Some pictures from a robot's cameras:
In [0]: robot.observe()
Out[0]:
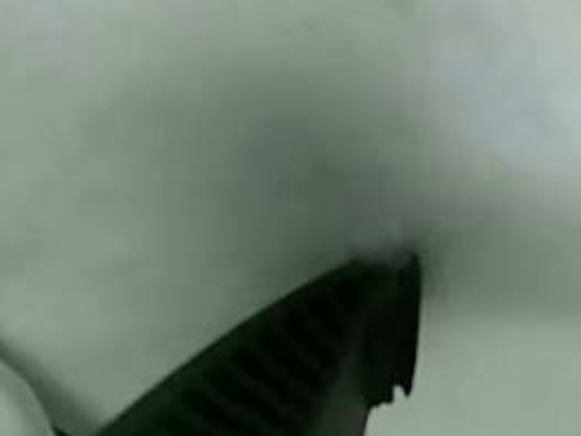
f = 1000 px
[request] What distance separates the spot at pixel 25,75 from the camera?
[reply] about 11.0 cm
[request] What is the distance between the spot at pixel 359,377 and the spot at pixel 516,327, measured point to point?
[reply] about 3.0 cm
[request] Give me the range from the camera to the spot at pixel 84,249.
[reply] about 13.3 cm
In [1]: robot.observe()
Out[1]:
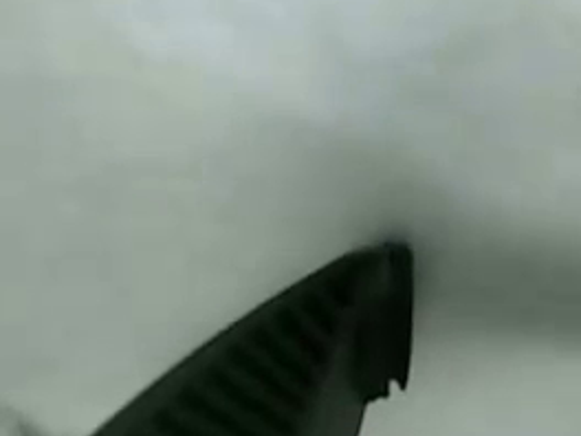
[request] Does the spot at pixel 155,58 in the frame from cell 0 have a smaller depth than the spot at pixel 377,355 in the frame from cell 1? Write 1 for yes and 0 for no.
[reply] 1
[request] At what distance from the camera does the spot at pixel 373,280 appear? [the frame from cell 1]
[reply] about 12.7 cm
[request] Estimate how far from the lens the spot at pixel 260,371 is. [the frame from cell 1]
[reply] about 10.8 cm
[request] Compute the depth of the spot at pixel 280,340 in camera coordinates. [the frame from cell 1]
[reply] about 11.3 cm
